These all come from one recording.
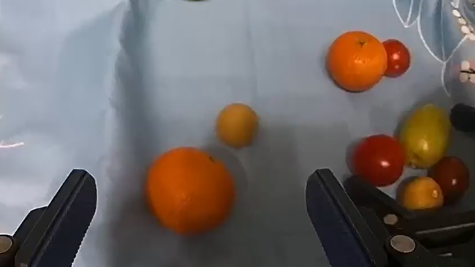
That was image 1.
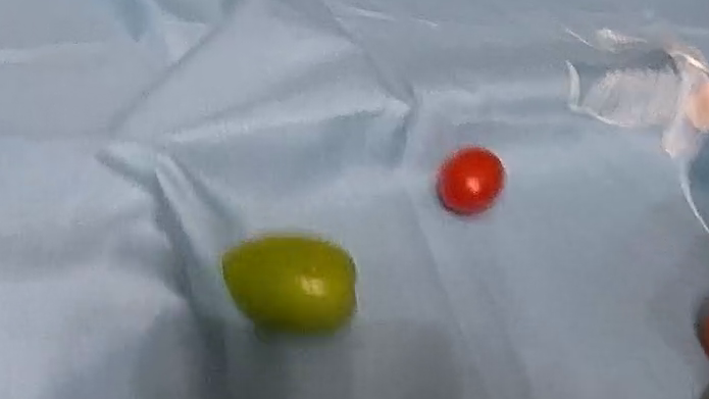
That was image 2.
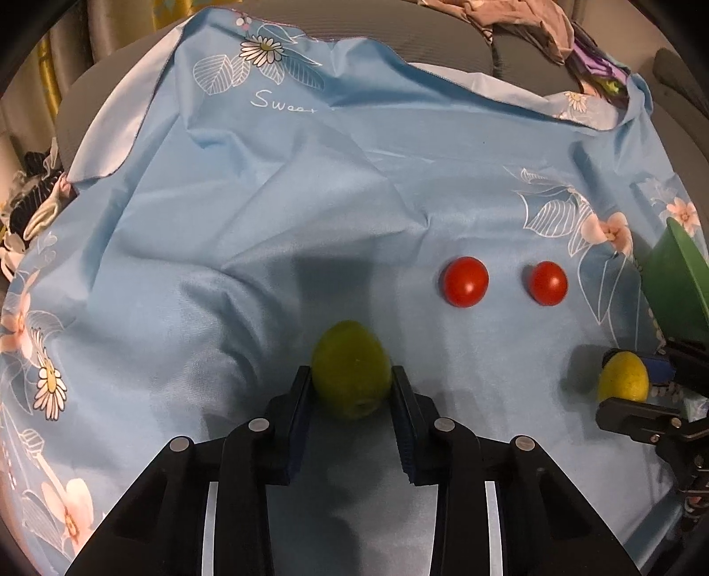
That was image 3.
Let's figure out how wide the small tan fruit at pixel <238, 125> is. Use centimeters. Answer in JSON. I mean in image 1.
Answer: {"result_cm": 2.5}
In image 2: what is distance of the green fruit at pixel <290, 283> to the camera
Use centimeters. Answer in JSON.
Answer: {"result_cm": 18.9}
